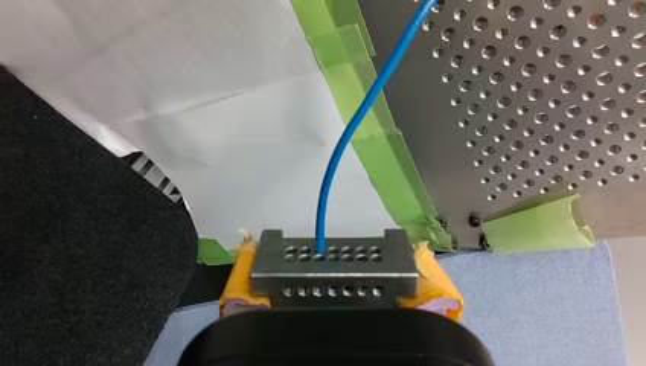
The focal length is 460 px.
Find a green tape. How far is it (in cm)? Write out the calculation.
Position in the image: (541, 229)
Edges: (491, 247), (580, 221)
Span in pixels = √((580 − 491)² + (247 − 221)²) = 93 px
Actual span ≈ 7.5 cm
Depth = focal length × actual span / span in pixels = 460 × 7.5 / 93 = 37.1 cm
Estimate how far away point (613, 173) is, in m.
0.338
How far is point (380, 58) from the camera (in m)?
0.319
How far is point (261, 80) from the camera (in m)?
0.365
